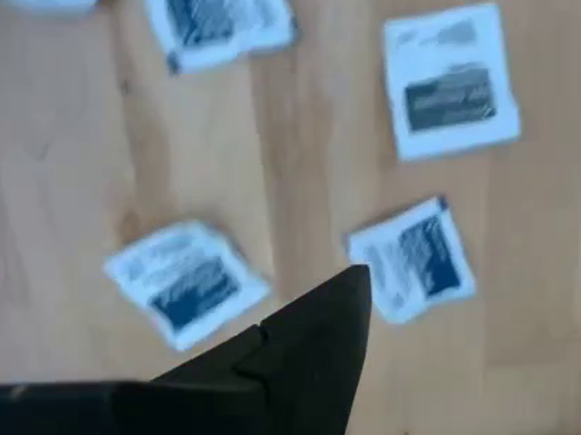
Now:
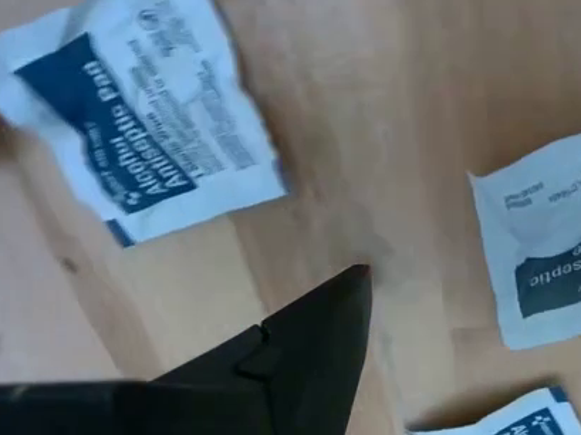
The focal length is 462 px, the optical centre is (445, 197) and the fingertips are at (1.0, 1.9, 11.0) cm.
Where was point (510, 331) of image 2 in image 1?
[402, 143]
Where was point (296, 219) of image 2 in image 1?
[291, 65]
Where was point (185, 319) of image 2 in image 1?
[200, 137]
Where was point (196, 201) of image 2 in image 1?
[232, 43]
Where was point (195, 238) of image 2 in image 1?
[223, 74]
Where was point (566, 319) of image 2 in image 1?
[437, 135]
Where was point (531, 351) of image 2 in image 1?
[419, 164]
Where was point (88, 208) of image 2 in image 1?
[158, 42]
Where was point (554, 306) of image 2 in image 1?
[430, 125]
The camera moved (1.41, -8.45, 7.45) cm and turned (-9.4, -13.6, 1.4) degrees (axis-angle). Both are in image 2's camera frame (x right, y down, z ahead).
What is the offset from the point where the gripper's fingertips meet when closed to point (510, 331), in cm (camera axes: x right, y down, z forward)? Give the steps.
Match in image 1: (402, 143)
Lens distortion: small
With the camera's turn undone = (402, 143) rotated by (9.4, 13.6, -1.4) degrees = (511, 63)
Disparity in y = 63 - 331 = -268 px
Pixels from centre = 63 - 197 = -134 px
Depth = (focal length * move down - pixels from centre * move ahead) / disparity = (462 * (-8.45) - (-134) * 7.45) / (-268) = (-3903.9 - (-998.3)) / (-268) = -2905.6 / (-268) = 10.8 cm
Right of the camera = (x - centre x) * depth / focal length = (510 - 445) * 10.8 / 462 = 1.5 cm
Down from the camera = (y - centre y) * depth / focal length = (331 - 197) * 10.8 / 462 = 3.1 cm
From the fingertips = (right, down, depth) - fingertips = (1.5, 3.1, 10.8) - (1.0, 1.9, 11.0) = (0.5, 1.2, -0.2) cm
Between the fingers? maybe
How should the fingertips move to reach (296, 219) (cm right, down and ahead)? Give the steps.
Match in image 1: (291, 65)
Lens distortion: small
With the camera's turn undone = (291, 65) rotated by (9.4, 13.6, -1.4) degrees = (396, -10)
Disparity in y = -10 - 219 = -229 px
Pixels from centre = -10 - 197 = -207 px
Depth = (focal length * move down - pixels from centre * move ahead) / disparity = (462 * (-8.45) - (-207) * 7.45) / (-229) = (-3903.9 - (-1542.15)) / (-229) = -2361.75 / (-229) = 10.3 cm
Right of the camera = (x - centre x) * depth / focal length = (296 - 445) * 10.3 / 462 = -3.3 cm
Down from the camera = (y - centre y) * depth / focal length = (219 - 197) * 10.3 / 462 = 0.5 cm
From the fingertips = (right, down, depth) - fingertips = (-3.3, 0.5, 10.3) - (1.0, 1.9, 11.0) = (-4.3, -1.4, -0.7) cm
Between the fingers? maybe
